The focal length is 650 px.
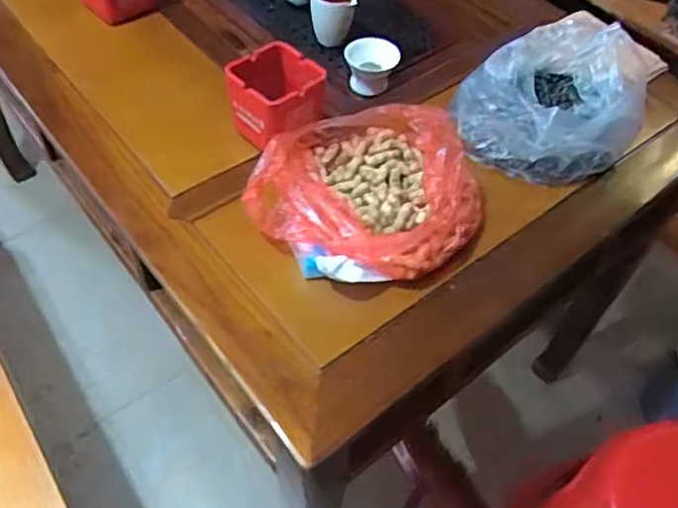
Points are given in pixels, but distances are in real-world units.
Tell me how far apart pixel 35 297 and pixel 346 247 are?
1191mm

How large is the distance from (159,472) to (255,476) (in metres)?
0.206

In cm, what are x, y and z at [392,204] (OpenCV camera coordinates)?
(6.2, -5.8, 74.8)

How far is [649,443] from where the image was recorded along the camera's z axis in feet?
3.156

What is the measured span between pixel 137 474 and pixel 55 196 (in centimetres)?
88.7

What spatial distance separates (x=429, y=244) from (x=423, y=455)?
0.742 meters

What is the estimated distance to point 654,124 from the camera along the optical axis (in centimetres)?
93.3

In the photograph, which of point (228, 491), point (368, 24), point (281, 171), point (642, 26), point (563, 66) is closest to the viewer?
point (281, 171)

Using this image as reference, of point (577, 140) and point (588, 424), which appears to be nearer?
point (577, 140)

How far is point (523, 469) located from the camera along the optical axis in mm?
1525

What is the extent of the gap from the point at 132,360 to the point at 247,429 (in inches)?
33.32

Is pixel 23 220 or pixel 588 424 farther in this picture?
pixel 23 220

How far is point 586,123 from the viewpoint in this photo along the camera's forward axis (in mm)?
813

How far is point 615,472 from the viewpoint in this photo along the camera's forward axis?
37.56 inches

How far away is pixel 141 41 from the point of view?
0.970m

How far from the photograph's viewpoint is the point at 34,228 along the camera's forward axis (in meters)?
1.853

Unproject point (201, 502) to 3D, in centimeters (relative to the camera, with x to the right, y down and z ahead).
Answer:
(-28.2, 51.1, 133.1)

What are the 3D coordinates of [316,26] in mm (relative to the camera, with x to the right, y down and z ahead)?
(-36, -365, 1039)

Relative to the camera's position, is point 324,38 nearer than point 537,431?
Yes

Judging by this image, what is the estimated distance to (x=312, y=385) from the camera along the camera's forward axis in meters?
0.631

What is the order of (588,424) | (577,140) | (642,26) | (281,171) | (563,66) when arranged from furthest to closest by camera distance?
(642,26)
(588,424)
(563,66)
(577,140)
(281,171)

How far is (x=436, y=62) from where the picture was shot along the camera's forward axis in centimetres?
102.2

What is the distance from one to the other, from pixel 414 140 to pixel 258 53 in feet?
0.741
